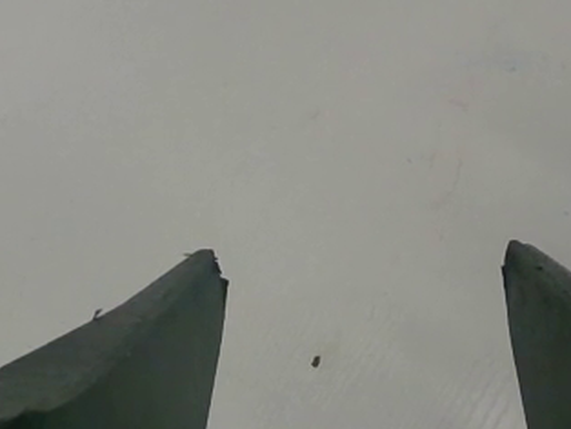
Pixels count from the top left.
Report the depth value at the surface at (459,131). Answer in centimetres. Roughly 37.7 centimetres.
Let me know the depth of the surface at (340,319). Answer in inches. Roughly 14.2 inches from the viewpoint.
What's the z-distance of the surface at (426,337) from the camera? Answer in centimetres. I'd estimate 34.3 centimetres.
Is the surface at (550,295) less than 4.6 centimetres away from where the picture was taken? no
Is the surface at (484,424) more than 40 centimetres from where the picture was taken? no
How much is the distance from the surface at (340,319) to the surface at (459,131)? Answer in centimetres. roughly 11.9 centimetres
